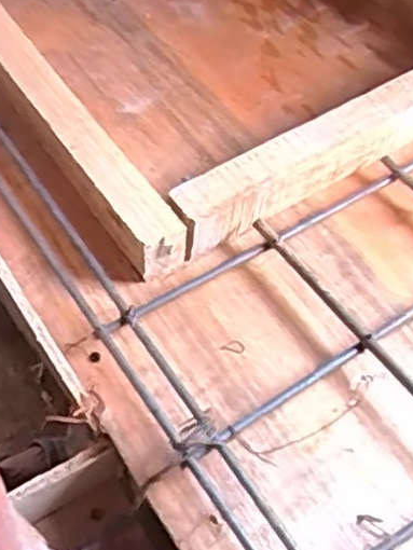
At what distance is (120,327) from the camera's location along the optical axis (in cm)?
49.6

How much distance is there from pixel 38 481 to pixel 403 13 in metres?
0.57

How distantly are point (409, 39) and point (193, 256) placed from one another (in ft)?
1.18

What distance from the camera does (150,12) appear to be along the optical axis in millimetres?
706

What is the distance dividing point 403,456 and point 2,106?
1.441 ft

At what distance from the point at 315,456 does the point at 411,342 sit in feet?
0.38

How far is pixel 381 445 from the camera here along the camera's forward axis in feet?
1.56

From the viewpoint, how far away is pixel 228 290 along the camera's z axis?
20.82 inches

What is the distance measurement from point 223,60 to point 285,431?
373 millimetres

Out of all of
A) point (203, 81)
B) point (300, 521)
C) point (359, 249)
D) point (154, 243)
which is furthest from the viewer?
point (203, 81)

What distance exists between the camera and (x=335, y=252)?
55.2 cm

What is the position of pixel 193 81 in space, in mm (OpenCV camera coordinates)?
(-12, -184, 648)

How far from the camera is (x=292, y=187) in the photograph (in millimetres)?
547

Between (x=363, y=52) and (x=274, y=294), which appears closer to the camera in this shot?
(x=274, y=294)

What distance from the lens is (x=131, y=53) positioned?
667 millimetres

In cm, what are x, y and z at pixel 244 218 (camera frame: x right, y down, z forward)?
(2.9, -4.5, 53.9)

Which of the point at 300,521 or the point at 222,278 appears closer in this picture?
the point at 300,521

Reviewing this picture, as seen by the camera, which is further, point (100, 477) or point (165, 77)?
point (165, 77)

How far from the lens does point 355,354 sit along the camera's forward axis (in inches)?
19.37

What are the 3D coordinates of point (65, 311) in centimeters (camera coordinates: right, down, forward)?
(-10.4, 2.6, 51.3)

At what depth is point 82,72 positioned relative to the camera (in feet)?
2.12

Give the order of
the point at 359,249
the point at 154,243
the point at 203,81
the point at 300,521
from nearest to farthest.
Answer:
the point at 300,521 → the point at 154,243 → the point at 359,249 → the point at 203,81

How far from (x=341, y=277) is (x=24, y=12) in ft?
1.38
